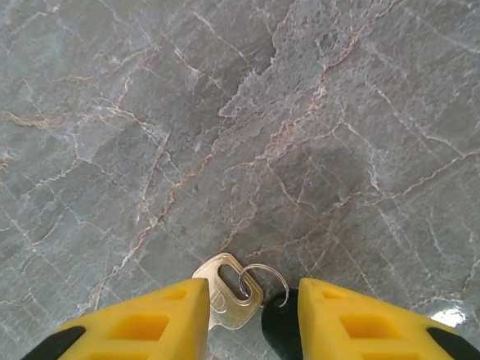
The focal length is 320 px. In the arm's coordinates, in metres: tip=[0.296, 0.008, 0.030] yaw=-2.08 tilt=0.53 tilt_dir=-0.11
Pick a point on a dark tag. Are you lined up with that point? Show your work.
Dark tag: pixel (279, 331)
Where the gripper would land: (266, 275)
Offset right in the image ≈ 0.004 m
Offset up in the image ≈ -0.018 m
Image right, in the arm's axes = (cos(yaw), sin(yaw)) = (cos(-2.08), sin(-2.08)) = (-0.487, -0.873)
Image up, in the arm's axes = (-sin(yaw), cos(yaw)) = (0.873, -0.487)
Move = offset right × image right + offset up × image up = 0.004 × (-0.487, -0.873) + (-0.018) × (0.873, -0.487) = (-0.018, 0.005) m
Target = tip + move = (0.296, 0.008) + (-0.018, 0.005) = (0.278, 0.013) m
Length of the move = √((-0.018)² + 0.005²) = 0.019 m
Lined up (within 0.02 m)? 0.019 < 0.02, so yes
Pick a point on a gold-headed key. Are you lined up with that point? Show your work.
Gold-headed key: pixel (221, 294)
Where the gripper would land: (266, 275)
Offset right in the image ≈ -0.016 m
Offset up in the image ≈ -0.008 m
Image right, in the arm's axes = (cos(yaw), sin(yaw)) = (cos(-2.08), sin(-2.08)) = (-0.487, -0.873)
Image up, in the arm's axes = (-sin(yaw), cos(yaw)) = (0.873, -0.487)
Move = offset right × image right + offset up × image up = -0.016 × (-0.487, -0.873) + (-0.008) × (0.873, -0.487) = (0.001, 0.018) m
Target = tip + move = (0.296, 0.008) + (0.001, 0.018) = (0.297, 0.026) m
Length of the move = √(0.001² + 0.018²) = 0.018 m
Lined up (within 0.02 m)? 0.018 < 0.02, so yes
